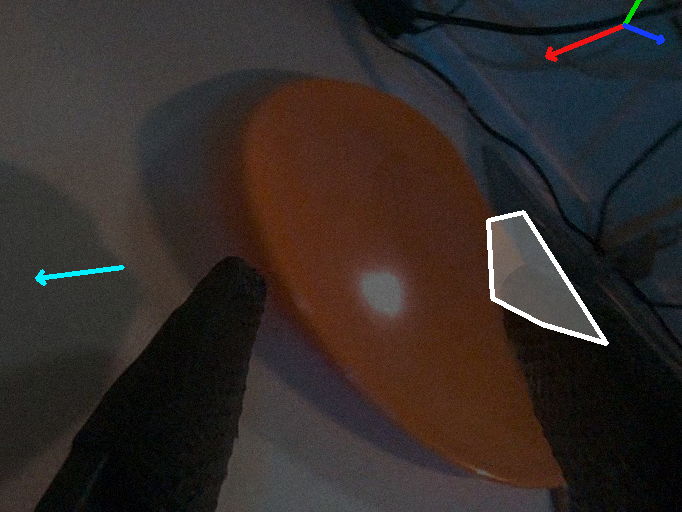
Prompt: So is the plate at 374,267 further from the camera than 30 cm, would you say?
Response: No

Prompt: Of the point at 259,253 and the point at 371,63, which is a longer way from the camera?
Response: The point at 371,63

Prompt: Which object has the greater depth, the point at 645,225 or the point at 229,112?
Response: The point at 645,225

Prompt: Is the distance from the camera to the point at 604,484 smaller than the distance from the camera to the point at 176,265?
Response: Yes

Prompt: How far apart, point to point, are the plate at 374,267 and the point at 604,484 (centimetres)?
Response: Around 13.8 cm

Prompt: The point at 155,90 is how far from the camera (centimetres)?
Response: Around 16.5 cm

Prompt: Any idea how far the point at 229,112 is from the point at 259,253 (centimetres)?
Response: Around 7.3 cm

